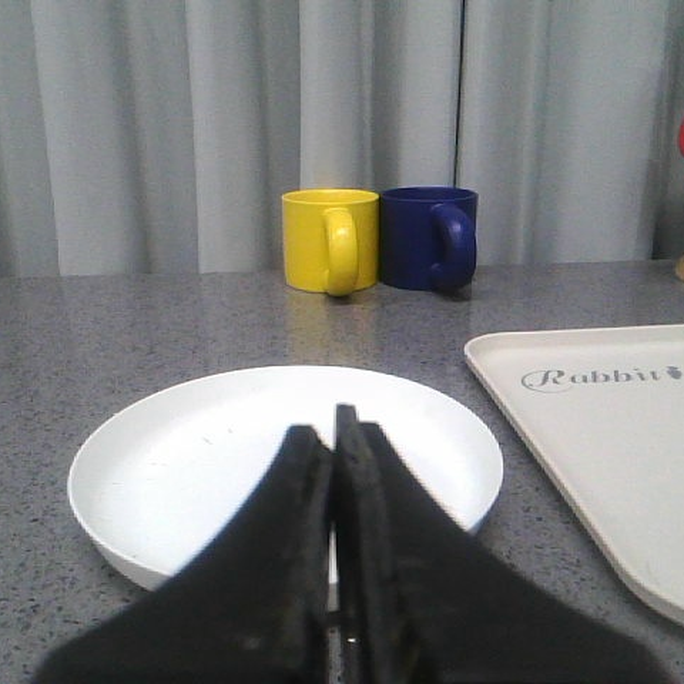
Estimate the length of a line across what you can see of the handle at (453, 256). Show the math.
Real size ≈ 7.1 cm
Edge pixels: (453, 204), (453, 289)
Apparent size = 289 − 204 = 85 px
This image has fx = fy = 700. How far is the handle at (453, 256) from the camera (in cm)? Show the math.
Depth = focal length × real size ÷ apparent size = 700 × 7.1 ÷ 85 = 58.5 cm
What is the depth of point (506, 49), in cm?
64.7
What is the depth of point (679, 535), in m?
0.27
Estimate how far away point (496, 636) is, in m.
0.06
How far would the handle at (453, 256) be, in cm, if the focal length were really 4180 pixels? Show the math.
Depth = focal length × real size ÷ apparent size = 4180 × 7.1 ÷ 85 = 349.2 cm
